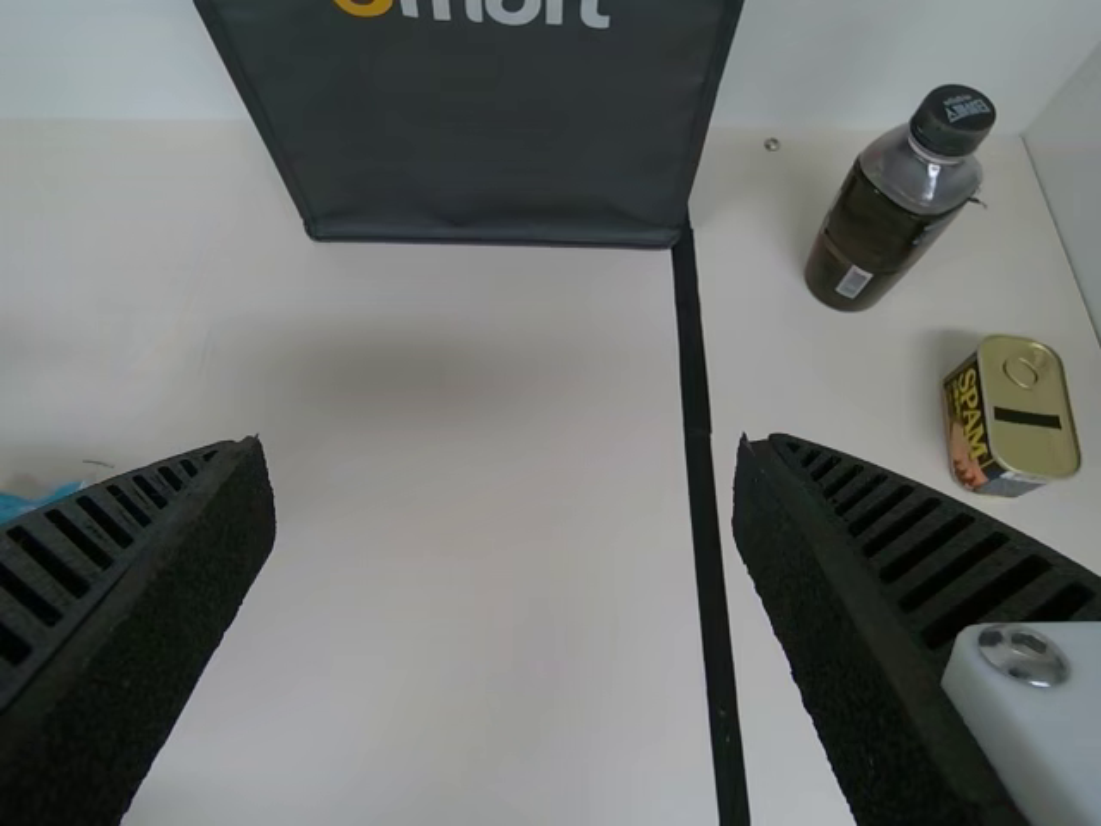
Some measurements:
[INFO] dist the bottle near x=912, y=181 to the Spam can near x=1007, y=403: 15.7 centimetres
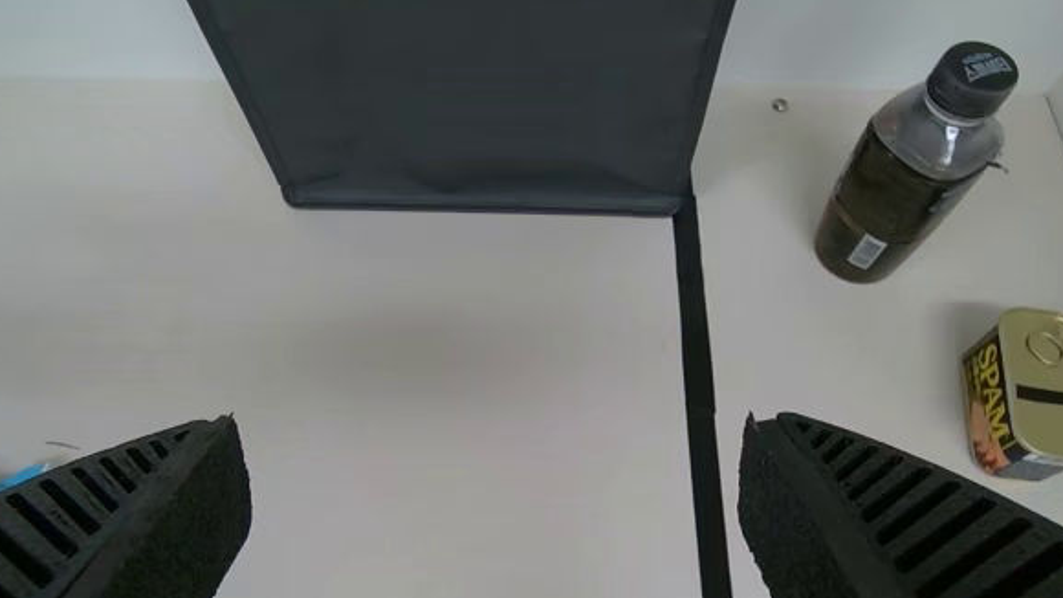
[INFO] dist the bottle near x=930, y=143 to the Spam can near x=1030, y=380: 15.7 centimetres
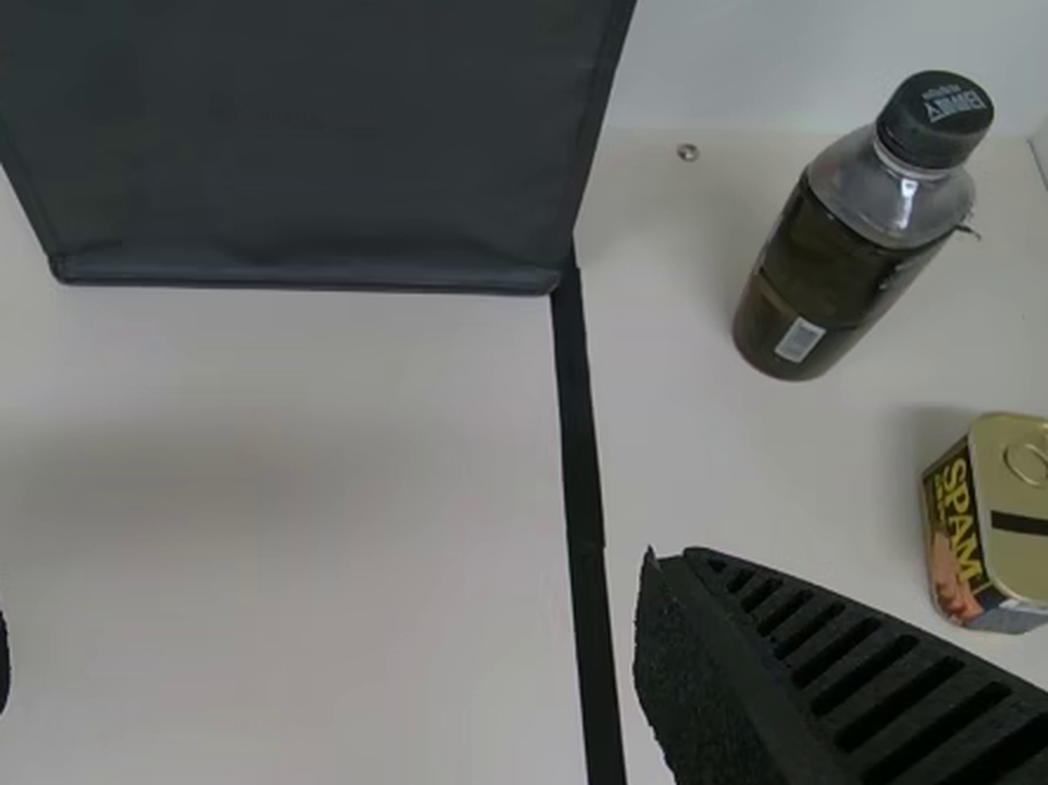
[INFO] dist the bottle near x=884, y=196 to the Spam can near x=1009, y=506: 15.9 centimetres
